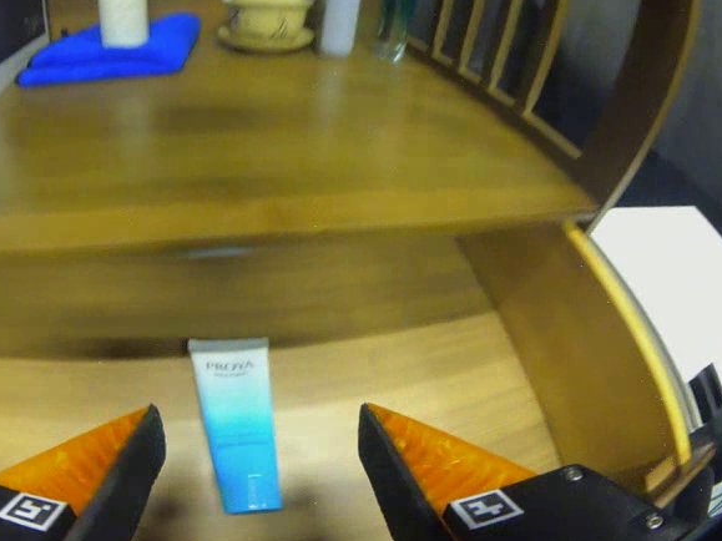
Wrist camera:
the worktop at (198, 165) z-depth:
17.9 centimetres
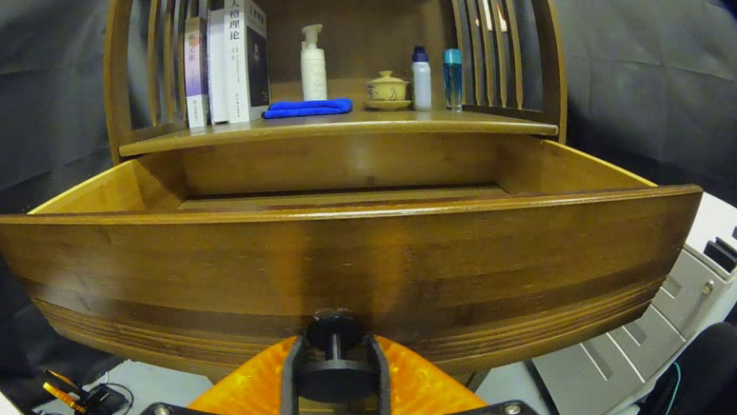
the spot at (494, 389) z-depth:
70.2 centimetres
